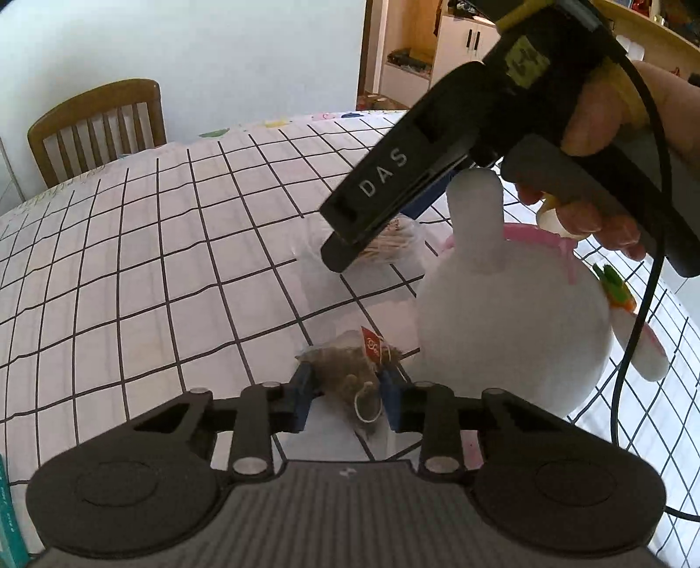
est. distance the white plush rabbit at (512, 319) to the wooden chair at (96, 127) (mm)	1066
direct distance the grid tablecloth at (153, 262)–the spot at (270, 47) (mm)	987
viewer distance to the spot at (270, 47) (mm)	822
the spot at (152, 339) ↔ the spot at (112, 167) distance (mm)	276
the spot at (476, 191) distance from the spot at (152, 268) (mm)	213
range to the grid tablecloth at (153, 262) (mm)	212
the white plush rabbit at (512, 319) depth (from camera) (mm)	112
